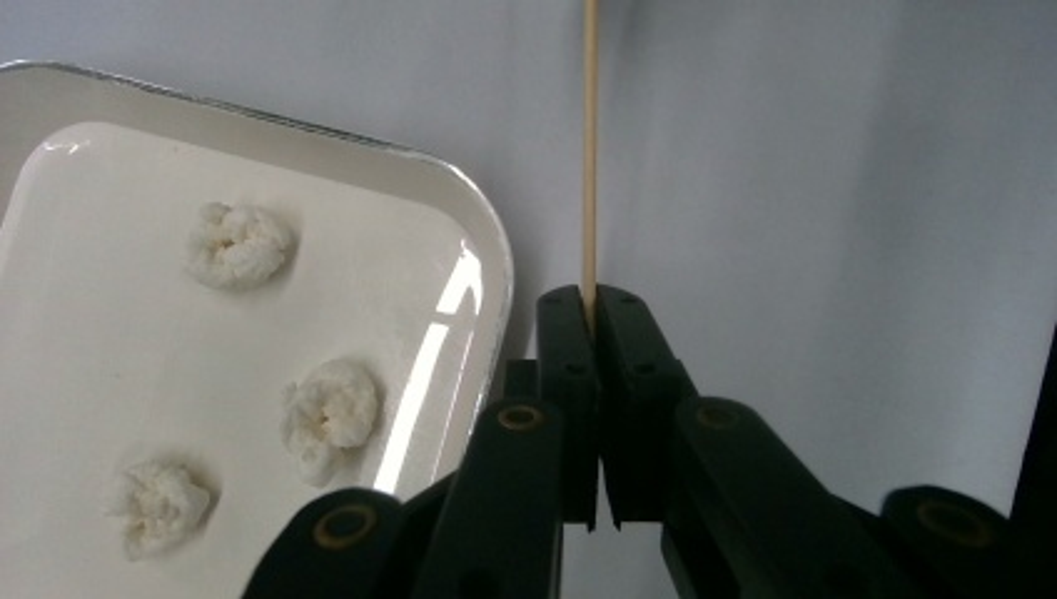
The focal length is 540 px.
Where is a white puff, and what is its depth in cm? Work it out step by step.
Location: (332, 405)
Edges: (290, 451), (366, 375)
Span in pixels = √((366 − 290)² + (451 − 375)²) = 107 px
Real span ≈ 2.4 cm
Distance = focal length × real span / span in pixels = 540 × 2.4 / 107 = 12.1 cm
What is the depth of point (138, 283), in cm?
14.2
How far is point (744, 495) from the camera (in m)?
0.054
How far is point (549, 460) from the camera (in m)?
0.061
